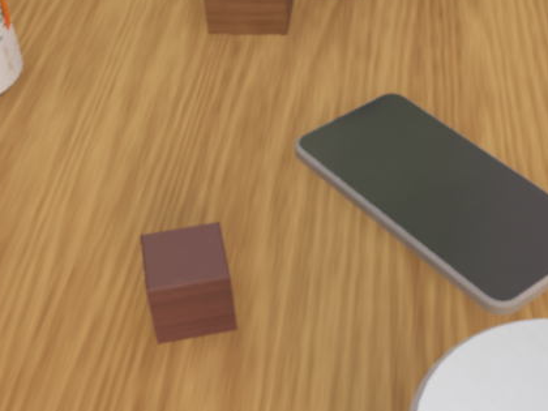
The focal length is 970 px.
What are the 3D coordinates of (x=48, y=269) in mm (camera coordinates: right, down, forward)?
(-101, 29, 442)

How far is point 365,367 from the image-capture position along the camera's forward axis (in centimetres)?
38.9

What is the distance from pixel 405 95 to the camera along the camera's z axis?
52.3 cm

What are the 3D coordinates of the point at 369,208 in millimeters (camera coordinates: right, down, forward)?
(45, 1, 448)

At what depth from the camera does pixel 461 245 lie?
42.4 centimetres

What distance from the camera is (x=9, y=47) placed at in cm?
53.7

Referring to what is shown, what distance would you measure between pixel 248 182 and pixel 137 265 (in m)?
0.073

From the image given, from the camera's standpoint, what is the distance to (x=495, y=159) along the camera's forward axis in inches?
18.35

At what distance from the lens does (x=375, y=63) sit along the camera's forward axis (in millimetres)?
548

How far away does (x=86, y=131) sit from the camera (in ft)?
1.696

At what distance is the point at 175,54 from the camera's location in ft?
1.860

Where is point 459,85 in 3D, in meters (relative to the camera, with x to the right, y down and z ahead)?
(0.102, -0.066, 0.527)

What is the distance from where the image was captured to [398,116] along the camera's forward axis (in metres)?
0.496
